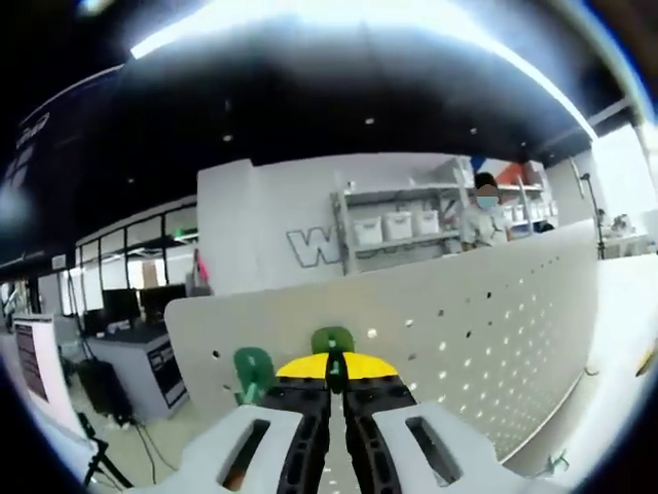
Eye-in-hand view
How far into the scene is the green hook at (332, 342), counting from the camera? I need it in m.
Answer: 0.12 meters
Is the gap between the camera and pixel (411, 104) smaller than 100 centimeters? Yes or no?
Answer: no
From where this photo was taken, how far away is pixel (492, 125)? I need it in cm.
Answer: 213 centimeters
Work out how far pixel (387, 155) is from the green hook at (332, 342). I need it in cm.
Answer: 310 centimeters
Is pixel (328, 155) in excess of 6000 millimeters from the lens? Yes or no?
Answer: no
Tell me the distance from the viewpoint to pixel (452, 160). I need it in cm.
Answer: 241 centimeters
